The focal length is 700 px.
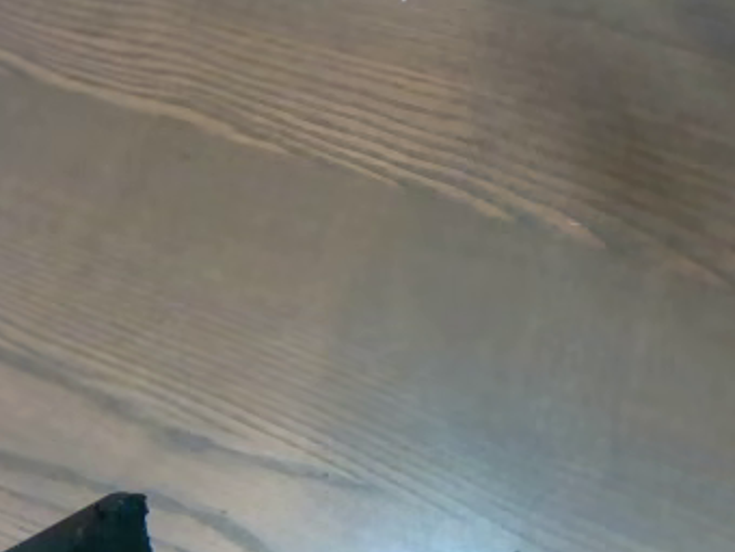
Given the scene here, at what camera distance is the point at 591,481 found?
0.393 m

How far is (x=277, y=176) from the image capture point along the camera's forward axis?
1.590 ft

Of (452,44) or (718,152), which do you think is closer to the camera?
(718,152)

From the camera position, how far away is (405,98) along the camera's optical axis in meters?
0.472

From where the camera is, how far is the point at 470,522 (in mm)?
407

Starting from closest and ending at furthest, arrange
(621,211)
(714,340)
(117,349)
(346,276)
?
(714,340) < (621,211) < (346,276) < (117,349)

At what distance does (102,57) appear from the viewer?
54.0 cm

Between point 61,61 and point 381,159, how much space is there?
25.7cm

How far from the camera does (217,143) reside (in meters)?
0.501

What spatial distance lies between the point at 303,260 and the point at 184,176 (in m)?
0.107

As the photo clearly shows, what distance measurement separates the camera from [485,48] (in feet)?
1.523

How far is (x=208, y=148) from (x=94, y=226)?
95 mm

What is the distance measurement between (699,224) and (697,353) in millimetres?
80

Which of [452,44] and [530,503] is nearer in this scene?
[530,503]

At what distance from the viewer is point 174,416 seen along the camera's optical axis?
0.469 meters

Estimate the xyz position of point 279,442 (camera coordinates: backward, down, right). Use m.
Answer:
(-0.447, 0.103, -0.052)

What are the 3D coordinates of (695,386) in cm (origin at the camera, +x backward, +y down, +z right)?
(-38.7, 6.5, 19.1)

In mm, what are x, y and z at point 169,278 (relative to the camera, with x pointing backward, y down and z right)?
(-490, 1, -129)

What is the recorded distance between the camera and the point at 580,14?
0.452 meters

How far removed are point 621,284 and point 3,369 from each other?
16.20 inches

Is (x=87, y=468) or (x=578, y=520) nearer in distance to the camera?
(x=578, y=520)

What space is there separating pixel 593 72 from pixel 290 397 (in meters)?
0.285

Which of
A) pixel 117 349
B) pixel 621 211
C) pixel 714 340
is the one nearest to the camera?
pixel 714 340
